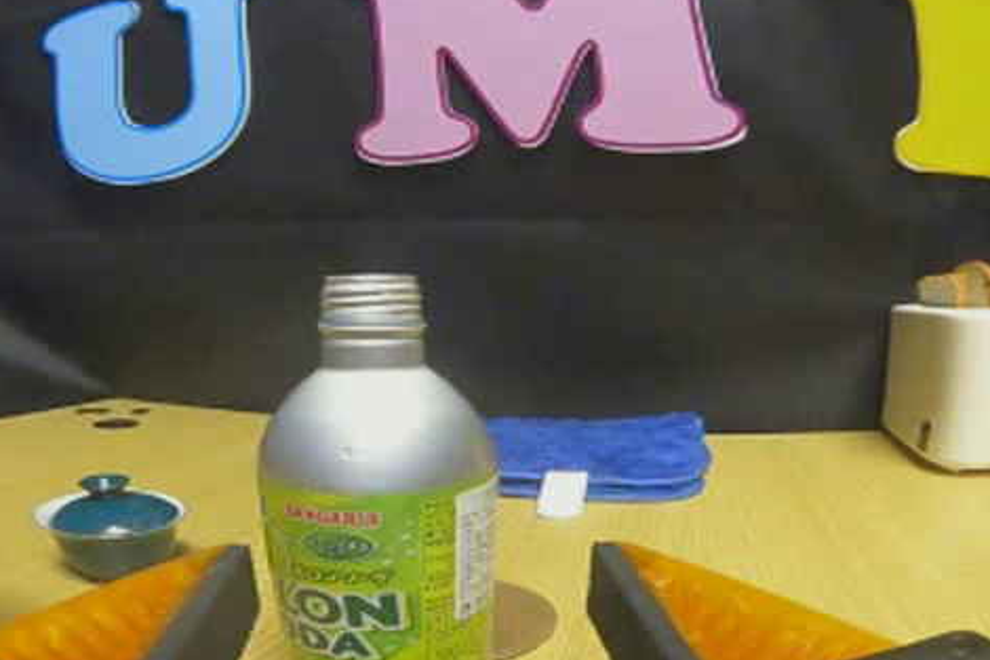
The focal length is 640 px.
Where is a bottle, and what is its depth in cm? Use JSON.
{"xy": [378, 526], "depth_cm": 17.9}
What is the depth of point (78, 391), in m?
0.800
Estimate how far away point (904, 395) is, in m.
0.480
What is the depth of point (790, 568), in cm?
33.1
